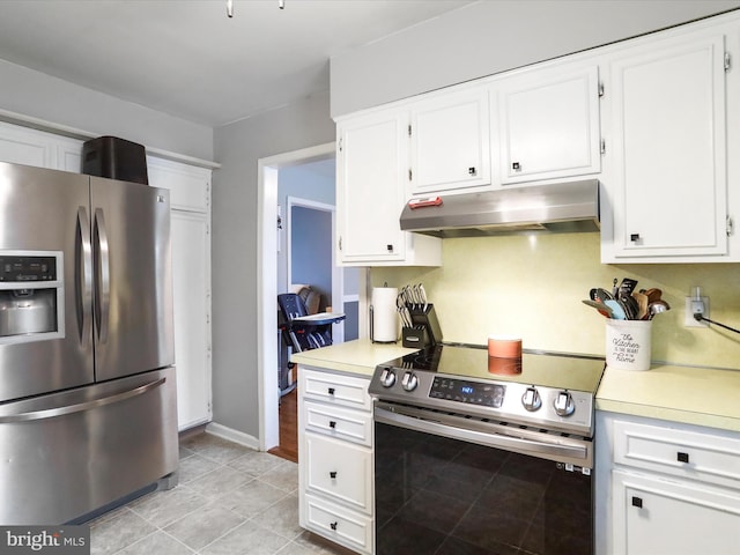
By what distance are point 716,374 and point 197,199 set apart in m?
3.45

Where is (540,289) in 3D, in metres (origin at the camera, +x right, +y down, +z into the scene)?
(0.83, 0.06, 2.00)

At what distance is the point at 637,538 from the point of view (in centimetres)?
127

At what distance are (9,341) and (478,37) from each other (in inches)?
100

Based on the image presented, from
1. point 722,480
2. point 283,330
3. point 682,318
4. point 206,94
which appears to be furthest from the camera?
point 283,330

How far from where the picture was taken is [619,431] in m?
1.29

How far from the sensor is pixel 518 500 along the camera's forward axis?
137cm

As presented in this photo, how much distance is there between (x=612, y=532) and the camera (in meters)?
1.31

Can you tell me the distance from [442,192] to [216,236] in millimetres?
2241

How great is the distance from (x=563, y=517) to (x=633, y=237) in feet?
3.38

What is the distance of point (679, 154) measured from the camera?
1.49 metres

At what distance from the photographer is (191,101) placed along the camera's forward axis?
299 centimetres

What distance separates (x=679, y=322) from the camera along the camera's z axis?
5.65ft

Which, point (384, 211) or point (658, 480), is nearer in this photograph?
point (658, 480)

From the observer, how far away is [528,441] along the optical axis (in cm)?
135

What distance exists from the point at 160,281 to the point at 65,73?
1448mm

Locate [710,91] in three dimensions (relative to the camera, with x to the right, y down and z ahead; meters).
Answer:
(1.20, -0.65, 1.44)

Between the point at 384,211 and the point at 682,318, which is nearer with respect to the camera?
the point at 682,318

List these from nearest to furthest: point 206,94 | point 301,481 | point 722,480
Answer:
point 722,480, point 301,481, point 206,94

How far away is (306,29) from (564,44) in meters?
1.23

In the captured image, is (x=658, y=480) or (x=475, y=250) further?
(x=475, y=250)

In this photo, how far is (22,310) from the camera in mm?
1959

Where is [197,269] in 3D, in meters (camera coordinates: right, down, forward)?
(-1.43, -0.06, 3.39)
